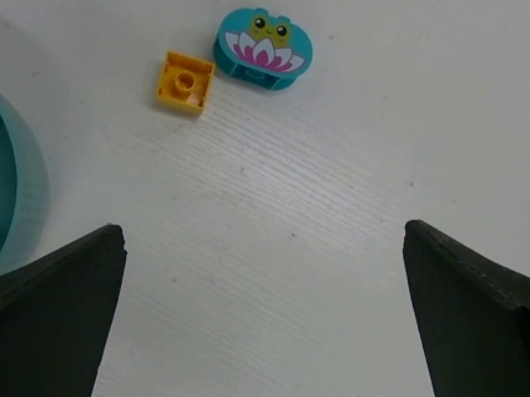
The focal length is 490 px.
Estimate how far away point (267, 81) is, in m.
0.34
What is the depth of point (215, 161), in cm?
33.3
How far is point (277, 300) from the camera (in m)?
0.34
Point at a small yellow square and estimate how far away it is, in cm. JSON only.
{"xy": [185, 83], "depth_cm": 32.1}
